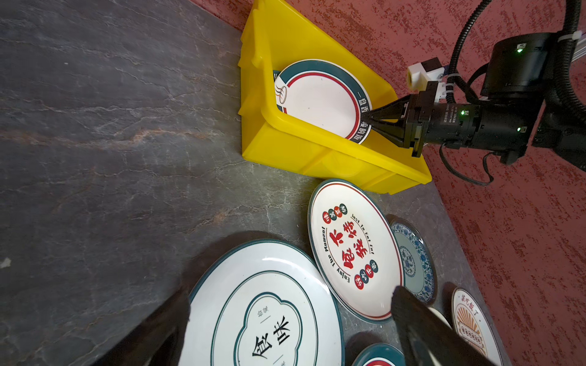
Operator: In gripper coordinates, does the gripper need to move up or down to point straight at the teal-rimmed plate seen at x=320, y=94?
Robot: up
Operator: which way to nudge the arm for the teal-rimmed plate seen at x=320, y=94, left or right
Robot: right
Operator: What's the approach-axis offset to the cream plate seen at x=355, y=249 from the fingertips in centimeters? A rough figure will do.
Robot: 18cm
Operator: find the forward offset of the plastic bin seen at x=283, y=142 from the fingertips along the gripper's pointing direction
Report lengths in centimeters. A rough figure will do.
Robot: 18cm
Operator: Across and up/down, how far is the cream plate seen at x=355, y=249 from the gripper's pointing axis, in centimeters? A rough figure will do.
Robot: right by 10cm, down by 15cm
